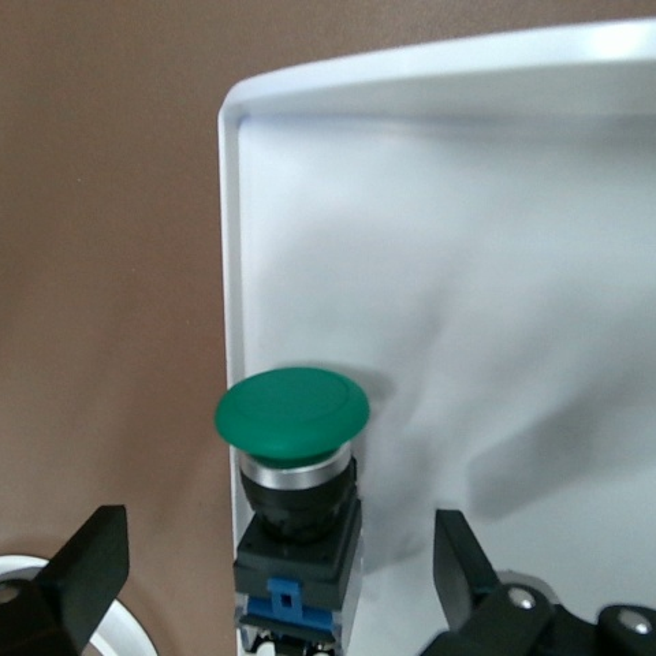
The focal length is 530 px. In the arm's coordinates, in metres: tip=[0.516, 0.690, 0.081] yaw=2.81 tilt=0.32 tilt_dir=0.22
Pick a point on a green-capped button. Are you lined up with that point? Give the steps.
Green-capped button: pixel (297, 413)
Spot straight below the gripper: (285, 522)
Offset right in the picture ≈ 0.009 m
Offset up in the picture ≈ 0.044 m
Picture right, in the arm's axes = (cos(yaw), sin(yaw)) = (cos(2.81), sin(2.81)) = (-0.946, 0.326)
Picture up, in the arm's axes = (-sin(yaw), cos(yaw)) = (-0.326, -0.946)
Move = offset right × picture right + offset up × picture up = 0.009 × (-0.946, 0.326) + 0.044 × (-0.326, -0.946) = (-0.023, -0.039) m
New position = tip + move = (0.516, 0.690) + (-0.023, -0.039) = (0.493, 0.651) m
Distance to move = √((-0.023)² + (-0.039)²) = 0.045 m
Lined up (within 0.02 m)? 0.045 ≥ 0.02, so no
